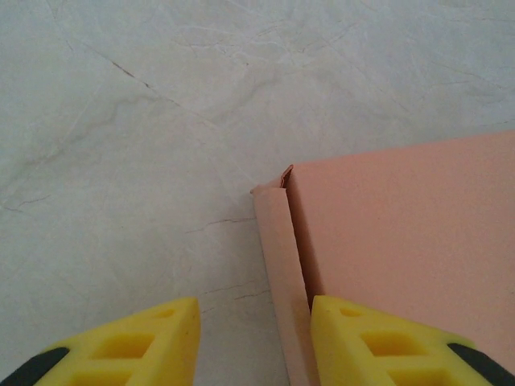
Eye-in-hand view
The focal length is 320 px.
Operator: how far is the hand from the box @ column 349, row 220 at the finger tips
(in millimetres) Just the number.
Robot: 41
